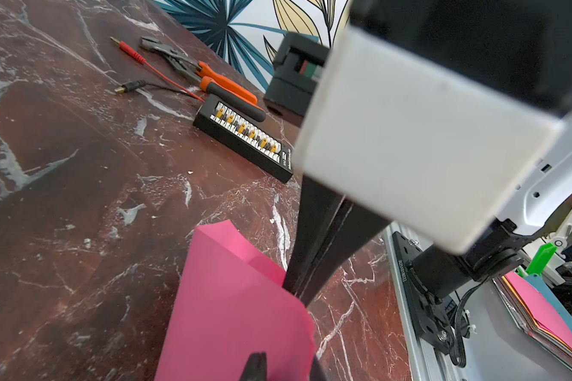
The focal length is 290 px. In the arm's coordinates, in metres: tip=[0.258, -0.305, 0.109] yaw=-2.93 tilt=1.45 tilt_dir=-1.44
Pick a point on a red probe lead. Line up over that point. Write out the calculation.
Red probe lead: pixel (125, 48)
Going straight down, the gripper lands at: (280, 362)
Error right in the image ≈ -0.184 m
Error up in the image ≈ 0.362 m
Image right, in the arm's axes = (cos(yaw), sin(yaw)) = (cos(-2.93), sin(-2.93)) = (-0.978, -0.210)
Image up, in the arm's axes = (-sin(yaw), cos(yaw)) = (0.210, -0.978)
Move = error right · image right + error up · image up = -0.184 · (-0.978, -0.210) + 0.362 · (0.210, -0.978) = (0.256, -0.315) m
New position = tip + move = (0.258, -0.305) + (0.256, -0.315) = (0.514, -0.620) m
Distance to move = √(0.256² + (-0.315)²) = 0.406 m
Lined up before the move (within 0.02 m)? 0.406 ≥ 0.02, so no
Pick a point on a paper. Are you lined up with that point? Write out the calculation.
Paper: pixel (200, 376)
Going straight down, the gripper lands at: (280, 362)
Error right in the image ≈ -0.013 m
Error up in the image ≈ 0.008 m (measured parallel to the ground, though from here the point appears below the landing spot)
Image right, in the arm's axes = (cos(yaw), sin(yaw)) = (cos(-2.93), sin(-2.93)) = (-0.978, -0.210)
Image up, in the arm's axes = (-sin(yaw), cos(yaw)) = (0.210, -0.978)
Move = error right · image right + error up · image up = -0.013 · (-0.978, -0.210) + 0.008 · (0.210, -0.978) = (0.014, -0.005) m
New position = tip + move = (0.258, -0.305) + (0.014, -0.005) = (0.272, -0.310) m
Distance to move = √(0.014² + (-0.005)²) = 0.015 m
Lined up (within 0.02 m)? 0.015 < 0.02, so yes
